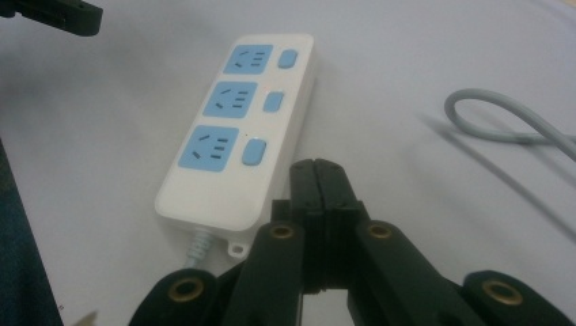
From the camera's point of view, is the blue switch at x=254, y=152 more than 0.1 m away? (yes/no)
Yes
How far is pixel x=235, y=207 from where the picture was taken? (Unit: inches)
6.6 in
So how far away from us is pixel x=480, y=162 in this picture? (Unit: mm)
217 mm
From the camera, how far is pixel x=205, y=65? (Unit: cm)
27.3 cm
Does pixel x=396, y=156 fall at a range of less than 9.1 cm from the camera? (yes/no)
No
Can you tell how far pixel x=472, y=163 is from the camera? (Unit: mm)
217 mm
